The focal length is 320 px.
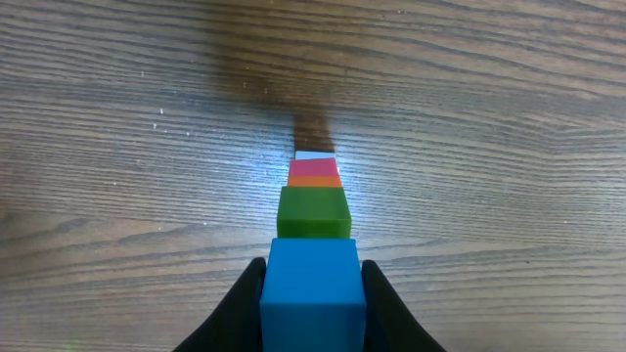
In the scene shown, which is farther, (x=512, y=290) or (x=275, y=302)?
(x=512, y=290)

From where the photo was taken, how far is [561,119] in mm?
206

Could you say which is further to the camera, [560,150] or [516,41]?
[560,150]

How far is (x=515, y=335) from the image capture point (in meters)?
0.277

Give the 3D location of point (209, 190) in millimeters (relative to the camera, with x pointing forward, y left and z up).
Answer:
(217, 69, -7)

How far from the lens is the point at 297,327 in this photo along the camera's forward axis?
0.265 ft

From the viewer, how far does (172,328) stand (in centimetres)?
26.3

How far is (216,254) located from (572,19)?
273mm

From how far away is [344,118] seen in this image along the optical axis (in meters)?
0.202

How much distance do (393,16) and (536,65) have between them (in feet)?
0.308

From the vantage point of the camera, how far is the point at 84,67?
187 mm

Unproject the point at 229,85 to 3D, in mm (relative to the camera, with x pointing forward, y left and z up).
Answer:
(193, 49, 57)

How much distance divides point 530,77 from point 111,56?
0.826ft

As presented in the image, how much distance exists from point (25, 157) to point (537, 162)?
0.338 m

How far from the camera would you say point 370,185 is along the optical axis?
219mm

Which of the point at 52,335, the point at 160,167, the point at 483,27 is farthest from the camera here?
the point at 52,335

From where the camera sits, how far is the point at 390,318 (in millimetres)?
70

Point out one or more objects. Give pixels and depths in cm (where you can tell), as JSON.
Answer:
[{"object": "green cube", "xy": [313, 211], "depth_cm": 11.8}, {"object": "white cube", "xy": [313, 154]}, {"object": "orange cube", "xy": [315, 180], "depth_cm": 14.8}, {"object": "wooden counter", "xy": [118, 116], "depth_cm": 19.7}, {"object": "blue cube", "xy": [313, 292], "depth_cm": 8.2}]
